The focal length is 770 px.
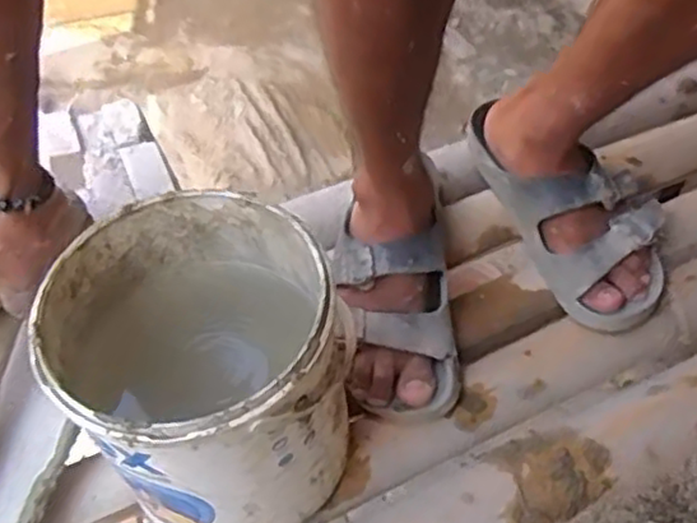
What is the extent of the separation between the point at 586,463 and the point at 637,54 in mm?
307

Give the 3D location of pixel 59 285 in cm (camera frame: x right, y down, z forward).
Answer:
(-18.3, 1.6, 49.5)

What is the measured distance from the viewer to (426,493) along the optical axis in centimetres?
58.5

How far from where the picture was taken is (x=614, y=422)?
0.600 metres

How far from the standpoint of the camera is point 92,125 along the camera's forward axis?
88.3cm

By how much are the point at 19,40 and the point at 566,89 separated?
1.338ft

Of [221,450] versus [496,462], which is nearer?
[221,450]

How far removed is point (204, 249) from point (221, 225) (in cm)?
3.0

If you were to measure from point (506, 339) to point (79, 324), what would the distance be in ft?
1.203

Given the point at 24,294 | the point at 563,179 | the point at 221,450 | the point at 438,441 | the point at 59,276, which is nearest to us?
the point at 221,450

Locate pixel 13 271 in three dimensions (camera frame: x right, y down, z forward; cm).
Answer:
(-22.6, 0.8, 52.9)

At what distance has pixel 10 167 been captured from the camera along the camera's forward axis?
0.487 m

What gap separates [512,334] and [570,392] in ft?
0.253

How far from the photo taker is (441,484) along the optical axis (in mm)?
590

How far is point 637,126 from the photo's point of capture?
33.33 inches

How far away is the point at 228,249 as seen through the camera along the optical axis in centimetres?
57.5

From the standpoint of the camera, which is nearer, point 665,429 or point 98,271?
point 98,271

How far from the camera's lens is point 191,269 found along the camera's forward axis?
0.582m

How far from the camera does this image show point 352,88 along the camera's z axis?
49.1 centimetres

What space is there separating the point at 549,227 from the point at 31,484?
1.542 ft

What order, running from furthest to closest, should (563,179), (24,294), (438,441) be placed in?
(563,179) → (438,441) → (24,294)

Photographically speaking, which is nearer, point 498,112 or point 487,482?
point 487,482

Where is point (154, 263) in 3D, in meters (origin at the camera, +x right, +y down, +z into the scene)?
(-0.140, 0.003, 0.564)
